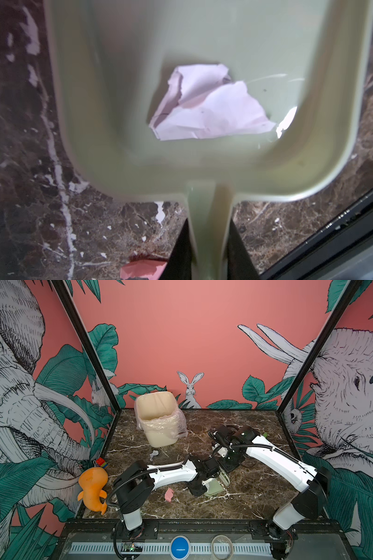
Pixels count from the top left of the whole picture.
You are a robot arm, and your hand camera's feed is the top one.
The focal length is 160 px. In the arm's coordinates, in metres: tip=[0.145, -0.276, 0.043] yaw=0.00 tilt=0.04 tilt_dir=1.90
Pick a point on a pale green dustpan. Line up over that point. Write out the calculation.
Pale green dustpan: pixel (208, 48)
Spot straight below the gripper: (208, 183)
Gap right in the image ≈ 0.000 m
Gap up in the image ≈ 0.090 m
Image right, in the arm's axes = (cos(yaw), sin(yaw)) = (cos(0.00), sin(0.00)) = (1.000, 0.000)
Image up, in the arm's axes = (-sin(yaw), cos(yaw)) = (0.000, 1.000)
Move = gap right · image right + gap up · image up = 0.000 · (1.000, 0.000) + 0.090 · (0.000, 1.000) = (0.000, 0.090) m
New position = tip + move = (0.145, -0.276) + (0.000, 0.090) = (0.145, -0.186) m
Length of the move = √(0.000² + 0.090²) = 0.090 m
Lined up to begin with (within 0.02 m)? 0.090 ≥ 0.02, so no
